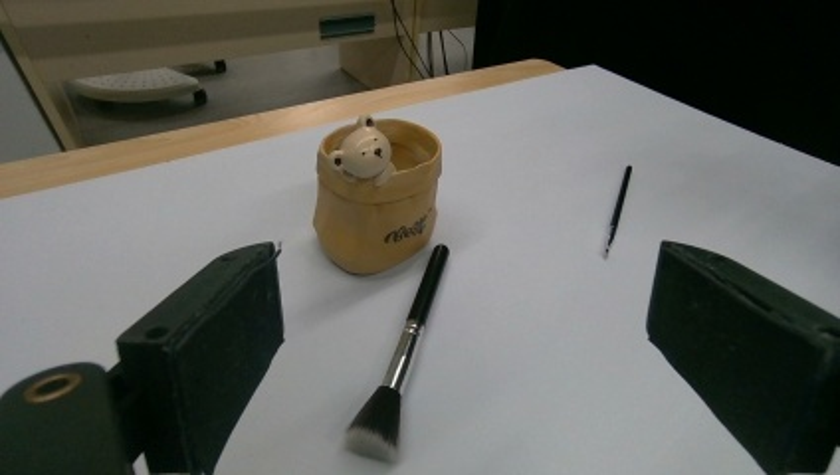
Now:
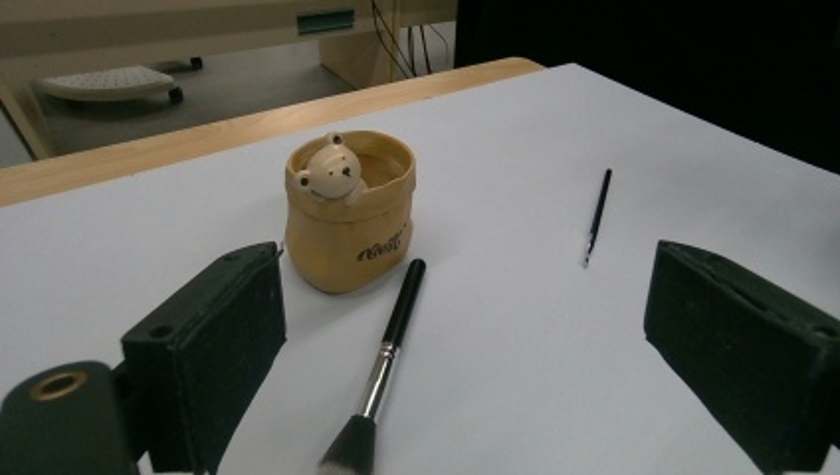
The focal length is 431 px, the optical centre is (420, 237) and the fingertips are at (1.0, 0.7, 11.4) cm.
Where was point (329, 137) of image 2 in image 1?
[362, 120]
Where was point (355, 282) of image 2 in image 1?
[381, 264]
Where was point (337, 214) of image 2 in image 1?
[367, 195]
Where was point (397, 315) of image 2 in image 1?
[421, 296]
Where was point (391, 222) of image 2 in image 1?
[417, 206]
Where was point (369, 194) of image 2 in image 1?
[398, 177]
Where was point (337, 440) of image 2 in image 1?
[364, 409]
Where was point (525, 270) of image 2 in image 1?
[546, 258]
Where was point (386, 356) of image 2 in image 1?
[411, 333]
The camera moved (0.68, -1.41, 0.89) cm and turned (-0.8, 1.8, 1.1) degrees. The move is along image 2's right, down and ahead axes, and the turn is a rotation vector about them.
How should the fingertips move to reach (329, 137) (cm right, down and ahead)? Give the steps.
Same point in image 1: (362, 120)
Lens distortion: small
With the camera's turn undone = (362, 120) rotated by (0.8, -1.8, -1.1) degrees = (346, 114)
Disparity in y = 114 - 137 = -23 px
Pixels from centre = 114 - 237 = -123 px
Depth = (focal length × move down - pixels from centre × move ahead) / disparity = (431 × (-1.41) - (-123) × 0.89) / (-23) = (-607.71 - (-109.47)) / (-23) = -498.24 / (-23) = 21.7 cm
Right of the camera = (x - centre x) × depth / focal length = (329 - 420) × 21.7 / 431 = -4.6 cm
Down from the camera = (y - centre y) × depth / focal length = (137 - 237) × 21.7 / 431 = -5.0 cm
Offset = (right, down, depth) - fingertips = (-4.6, -5.0, 21.7) - (1.0, 0.7, 11.4) = (-5.6, -5.7, 10.3) cm
Between the fingers? no
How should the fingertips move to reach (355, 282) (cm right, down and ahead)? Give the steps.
Same point in image 1: (381, 264)
Lens distortion: small
With the camera's turn undone = (381, 264) rotated by (0.8, -1.8, -1.1) degrees = (368, 259)
Disparity in y = 259 - 282 = -23 px
Pixels from centre = 259 - 237 = 22 px
Depth = (focal length × move down - pixels from centre × move ahead) / disparity = (431 × (-1.41) - 22 × 0.89) / (-23) = (-607.71 - 19.58) / (-23) = -627.29 / (-23) = 27.3 cm
Right of the camera = (x - centre x) × depth / focal length = (355 - 420) × 27.3 / 431 = -4.1 cm
Down from the camera = (y - centre y) × depth / focal length = (282 - 237) × 27.3 / 431 = 2.9 cm
Offset = (right, down, depth) - fingertips = (-4.1, 2.9, 27.3) - (1.0, 0.7, 11.4) = (-5.1, 2.2, 15.9) cm
Between the fingers? no
